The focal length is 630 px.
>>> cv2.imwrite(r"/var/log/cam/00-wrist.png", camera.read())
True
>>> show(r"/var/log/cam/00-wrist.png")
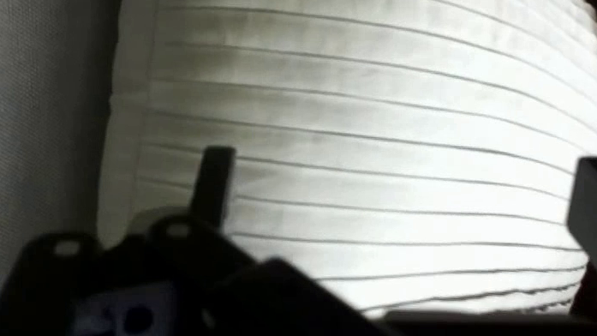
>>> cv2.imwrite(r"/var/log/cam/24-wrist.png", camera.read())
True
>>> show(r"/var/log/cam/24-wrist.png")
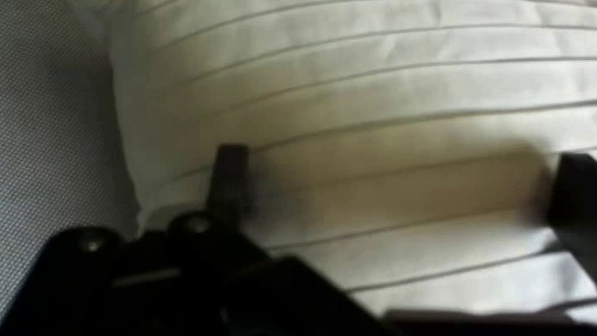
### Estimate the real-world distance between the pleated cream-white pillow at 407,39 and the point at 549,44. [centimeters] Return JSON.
{"value_cm": 4.3}

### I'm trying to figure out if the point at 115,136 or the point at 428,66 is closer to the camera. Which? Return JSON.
{"value": "point at 428,66"}

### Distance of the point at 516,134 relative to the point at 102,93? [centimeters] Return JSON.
{"value_cm": 16.4}

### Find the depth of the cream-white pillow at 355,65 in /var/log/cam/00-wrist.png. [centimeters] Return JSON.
{"value_cm": 22.0}

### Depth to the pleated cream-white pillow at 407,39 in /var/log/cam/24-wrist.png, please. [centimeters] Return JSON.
{"value_cm": 16.5}

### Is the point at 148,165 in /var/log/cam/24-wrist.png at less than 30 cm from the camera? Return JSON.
{"value": true}

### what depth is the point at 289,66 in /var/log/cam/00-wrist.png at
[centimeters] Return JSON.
{"value_cm": 21.3}

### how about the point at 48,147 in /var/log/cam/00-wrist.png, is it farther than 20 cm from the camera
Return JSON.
{"value": true}

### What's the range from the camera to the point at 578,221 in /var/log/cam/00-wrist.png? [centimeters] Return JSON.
{"value_cm": 16.1}

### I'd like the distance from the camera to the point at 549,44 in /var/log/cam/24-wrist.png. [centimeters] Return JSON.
{"value_cm": 17.6}

